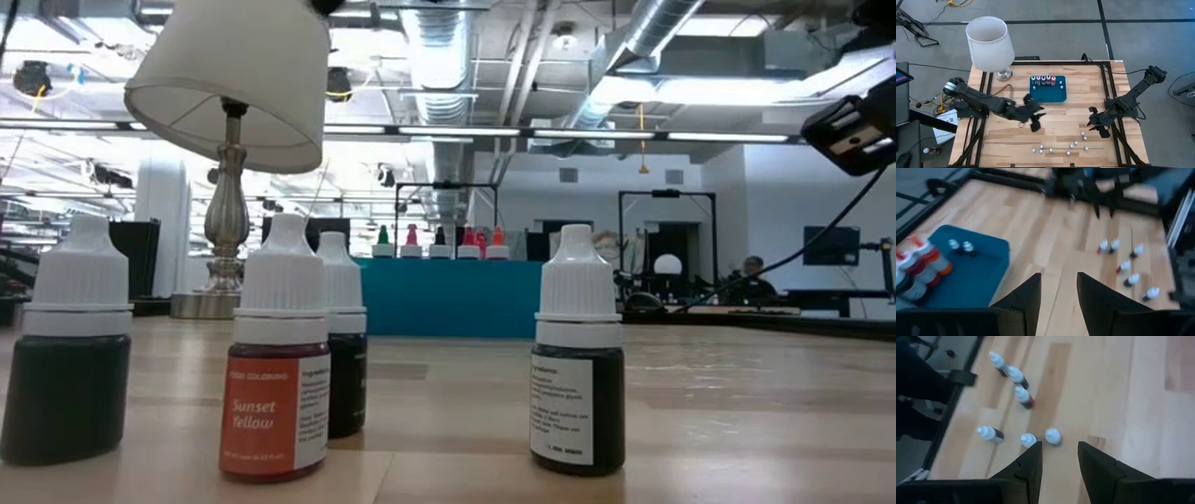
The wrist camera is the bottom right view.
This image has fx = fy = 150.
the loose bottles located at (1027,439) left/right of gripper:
left
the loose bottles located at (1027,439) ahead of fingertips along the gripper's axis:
6.3 cm
